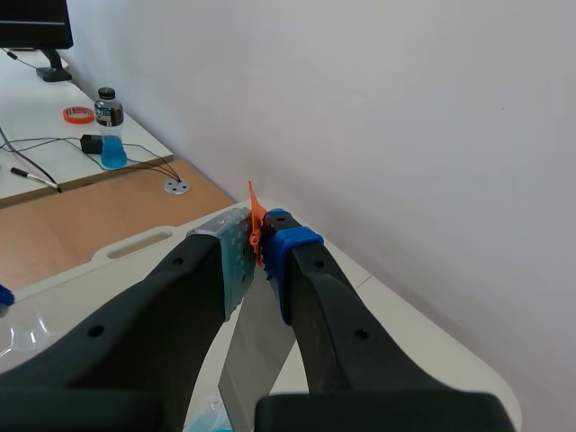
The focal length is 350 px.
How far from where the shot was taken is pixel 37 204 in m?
0.847

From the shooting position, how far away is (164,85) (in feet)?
3.483

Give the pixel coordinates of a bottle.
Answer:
(110, 131)

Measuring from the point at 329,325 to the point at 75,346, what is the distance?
0.148ft

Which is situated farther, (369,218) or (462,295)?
(369,218)

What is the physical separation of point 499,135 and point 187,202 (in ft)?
2.491

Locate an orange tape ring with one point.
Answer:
(79, 114)

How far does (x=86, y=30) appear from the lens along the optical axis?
1.270 meters

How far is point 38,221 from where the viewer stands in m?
0.810

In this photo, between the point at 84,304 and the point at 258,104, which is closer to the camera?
the point at 84,304

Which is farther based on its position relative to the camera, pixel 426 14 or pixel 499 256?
pixel 499 256

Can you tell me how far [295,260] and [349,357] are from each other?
38 millimetres

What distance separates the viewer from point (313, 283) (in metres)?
0.082

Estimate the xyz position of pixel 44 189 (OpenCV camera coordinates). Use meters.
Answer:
(-0.630, -0.062, 0.880)

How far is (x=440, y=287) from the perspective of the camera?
67.8 centimetres

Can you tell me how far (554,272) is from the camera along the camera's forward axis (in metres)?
0.533

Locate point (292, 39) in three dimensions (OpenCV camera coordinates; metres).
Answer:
(-0.003, -0.353, 0.705)

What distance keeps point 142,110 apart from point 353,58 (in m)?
0.843

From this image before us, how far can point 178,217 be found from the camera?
923mm

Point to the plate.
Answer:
[257, 361]
